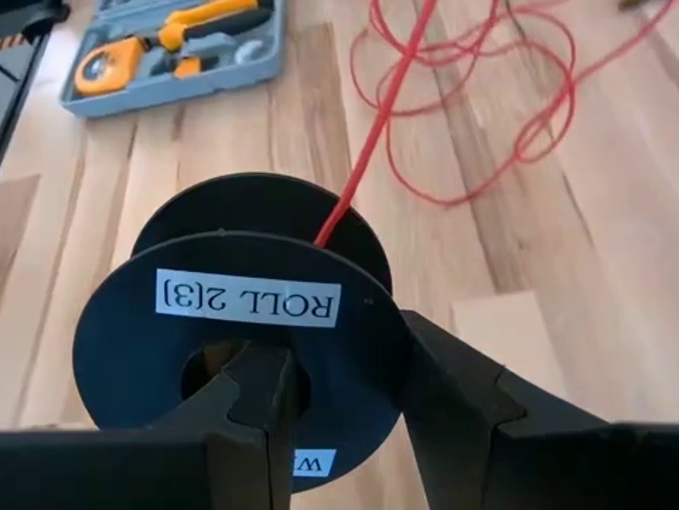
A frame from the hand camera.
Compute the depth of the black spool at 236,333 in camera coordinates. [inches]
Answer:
3.4 in
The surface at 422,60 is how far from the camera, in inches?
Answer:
14.1 in
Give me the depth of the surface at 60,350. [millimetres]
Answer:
291 mm
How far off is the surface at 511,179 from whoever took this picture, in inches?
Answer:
11.5 in
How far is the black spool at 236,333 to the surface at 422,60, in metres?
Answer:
0.329 m
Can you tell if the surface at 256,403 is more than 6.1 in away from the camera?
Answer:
nope
